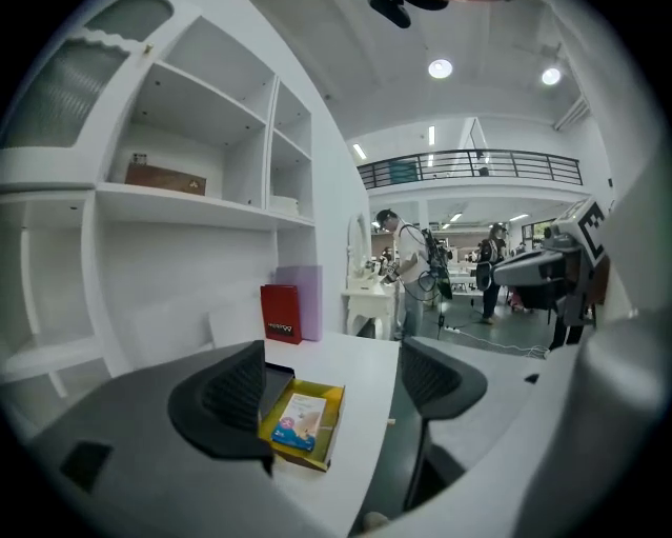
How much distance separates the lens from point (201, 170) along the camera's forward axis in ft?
1.316

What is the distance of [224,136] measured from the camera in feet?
1.254

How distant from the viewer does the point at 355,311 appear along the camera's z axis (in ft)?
4.999

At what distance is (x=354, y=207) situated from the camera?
1.956 meters

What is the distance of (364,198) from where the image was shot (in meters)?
2.391

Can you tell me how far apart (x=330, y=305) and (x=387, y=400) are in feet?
3.363

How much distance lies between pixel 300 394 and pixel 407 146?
5.578 metres

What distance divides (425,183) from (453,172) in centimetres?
94.7

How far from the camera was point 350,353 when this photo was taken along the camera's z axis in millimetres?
570

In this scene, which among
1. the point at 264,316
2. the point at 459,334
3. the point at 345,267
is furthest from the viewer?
the point at 459,334

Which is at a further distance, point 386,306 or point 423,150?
point 423,150

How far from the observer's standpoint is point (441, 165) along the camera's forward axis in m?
3.425

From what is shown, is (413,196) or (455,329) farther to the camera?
(413,196)

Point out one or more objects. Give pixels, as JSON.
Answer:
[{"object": "package", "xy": [301, 417]}, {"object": "container", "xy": [334, 421]}]

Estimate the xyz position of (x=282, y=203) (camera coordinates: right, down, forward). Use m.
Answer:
(-0.217, -0.264, 0.592)

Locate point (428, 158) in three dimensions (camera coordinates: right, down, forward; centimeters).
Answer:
(267.2, -317.7, 358.7)

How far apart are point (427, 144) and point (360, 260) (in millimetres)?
4438

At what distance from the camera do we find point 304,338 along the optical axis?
2.226 feet
